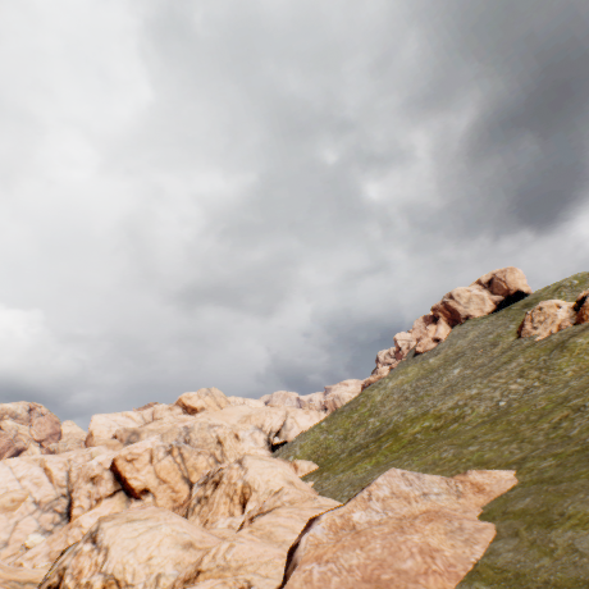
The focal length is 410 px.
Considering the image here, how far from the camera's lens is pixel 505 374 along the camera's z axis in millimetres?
56291

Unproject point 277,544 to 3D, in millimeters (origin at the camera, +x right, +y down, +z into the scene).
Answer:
(-737, 11241, 18441)

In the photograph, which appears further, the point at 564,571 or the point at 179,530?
the point at 179,530

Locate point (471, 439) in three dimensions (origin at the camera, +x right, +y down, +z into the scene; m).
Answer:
(13.86, 11.39, 31.53)

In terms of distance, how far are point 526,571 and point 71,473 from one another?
287 ft

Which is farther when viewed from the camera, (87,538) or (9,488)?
(9,488)

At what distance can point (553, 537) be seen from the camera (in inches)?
416

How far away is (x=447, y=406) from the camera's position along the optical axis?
53772 mm

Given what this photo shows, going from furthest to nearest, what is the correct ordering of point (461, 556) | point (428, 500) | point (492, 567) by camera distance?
point (428, 500) → point (461, 556) → point (492, 567)

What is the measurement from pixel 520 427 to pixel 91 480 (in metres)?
70.6

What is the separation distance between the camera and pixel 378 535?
1310 cm

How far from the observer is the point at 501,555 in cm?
1092

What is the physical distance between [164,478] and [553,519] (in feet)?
235

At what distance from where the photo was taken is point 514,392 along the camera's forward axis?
47.8 m

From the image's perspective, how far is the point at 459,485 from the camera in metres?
18.6

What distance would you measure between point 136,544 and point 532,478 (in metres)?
20.0

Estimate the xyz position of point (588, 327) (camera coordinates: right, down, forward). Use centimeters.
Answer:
(4150, 475, 5644)

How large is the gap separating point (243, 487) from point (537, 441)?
2288 centimetres

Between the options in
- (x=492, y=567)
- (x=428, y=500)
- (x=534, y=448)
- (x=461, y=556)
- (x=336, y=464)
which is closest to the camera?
(x=492, y=567)

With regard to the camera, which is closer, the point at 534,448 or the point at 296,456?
the point at 534,448

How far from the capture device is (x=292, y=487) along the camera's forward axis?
116 ft

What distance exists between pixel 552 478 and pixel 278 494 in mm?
17137

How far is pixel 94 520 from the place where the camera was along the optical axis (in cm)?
6551
